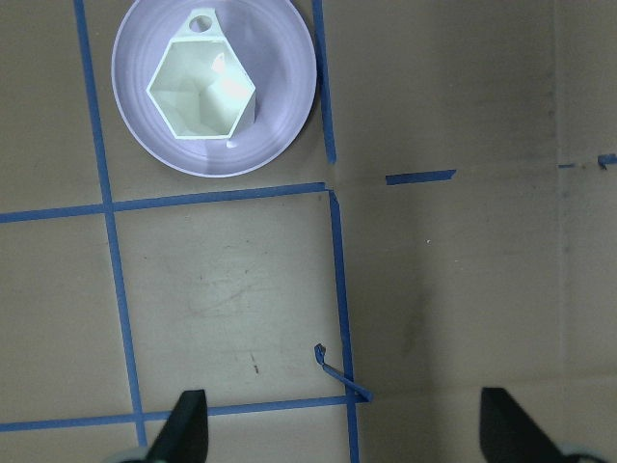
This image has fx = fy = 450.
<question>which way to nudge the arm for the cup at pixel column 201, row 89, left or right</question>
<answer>Relative to the gripper, the cup at pixel column 201, row 89 is on the left.</answer>
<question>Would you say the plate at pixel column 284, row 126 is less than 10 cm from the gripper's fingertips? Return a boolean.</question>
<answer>false</answer>
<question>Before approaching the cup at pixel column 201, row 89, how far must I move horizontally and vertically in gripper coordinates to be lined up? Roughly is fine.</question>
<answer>The alignment correction needed for the cup at pixel column 201, row 89 in the gripper's frame is 12 cm left and 17 cm up.</answer>
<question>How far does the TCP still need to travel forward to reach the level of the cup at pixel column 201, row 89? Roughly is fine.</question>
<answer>For the fingertips to be even with the cup at pixel column 201, row 89, the arm must advance 31 cm.</answer>
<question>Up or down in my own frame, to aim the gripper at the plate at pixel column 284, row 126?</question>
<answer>To aim directly at the plate at pixel column 284, row 126, the end effector must shift, in its own frame, up.</answer>
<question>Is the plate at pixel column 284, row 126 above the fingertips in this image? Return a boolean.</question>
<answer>True.</answer>
